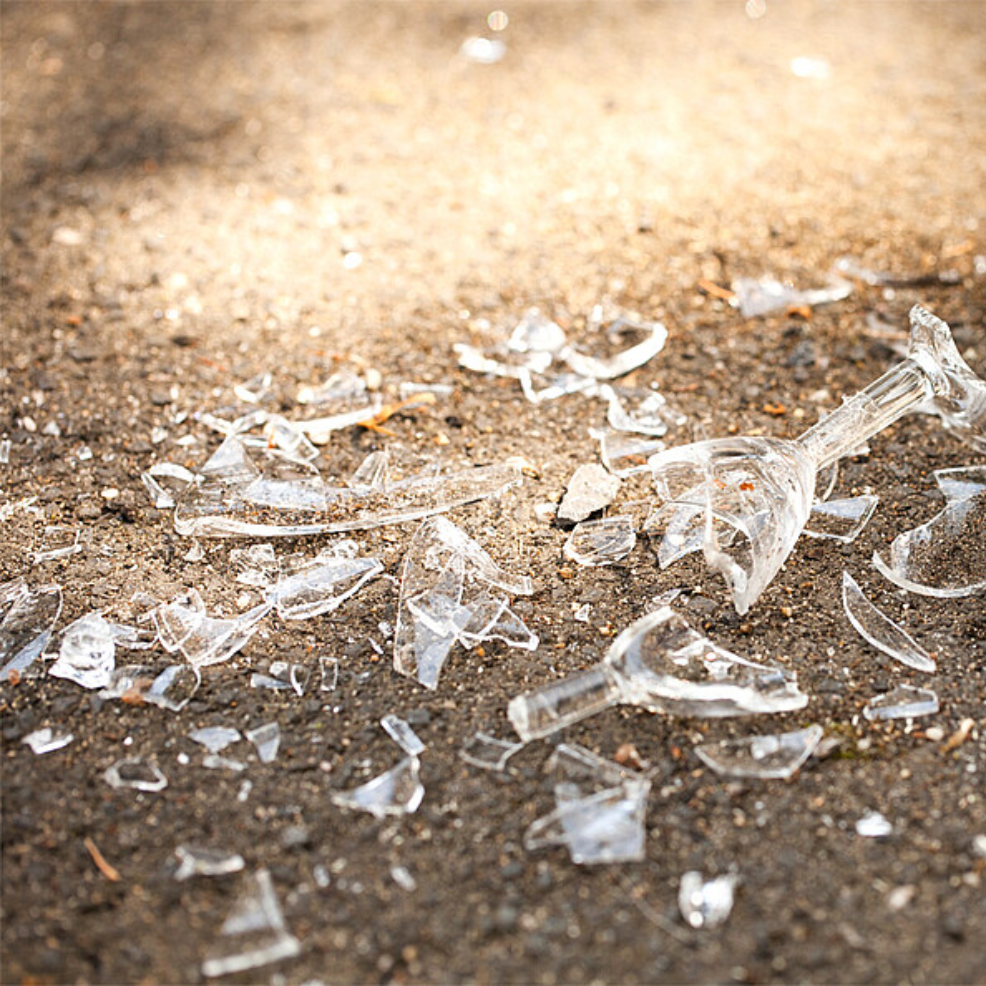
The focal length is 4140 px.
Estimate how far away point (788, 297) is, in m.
1.258
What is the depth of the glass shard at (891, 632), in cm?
113.8
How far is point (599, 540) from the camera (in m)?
1.165
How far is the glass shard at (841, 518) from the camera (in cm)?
117.1
